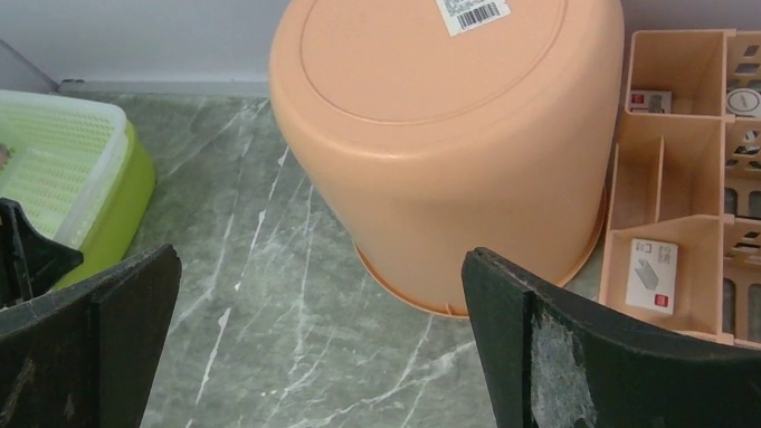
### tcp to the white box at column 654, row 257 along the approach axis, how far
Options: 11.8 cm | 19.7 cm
11.8 cm

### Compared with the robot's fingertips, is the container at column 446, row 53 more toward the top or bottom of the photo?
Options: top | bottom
top

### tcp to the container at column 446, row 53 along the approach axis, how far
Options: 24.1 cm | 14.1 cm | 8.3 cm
14.1 cm

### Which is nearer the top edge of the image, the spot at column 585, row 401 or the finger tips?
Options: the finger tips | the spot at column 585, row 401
the finger tips

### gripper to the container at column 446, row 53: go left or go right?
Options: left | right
right

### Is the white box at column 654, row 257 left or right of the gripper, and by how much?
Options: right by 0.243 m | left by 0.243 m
right by 0.243 m

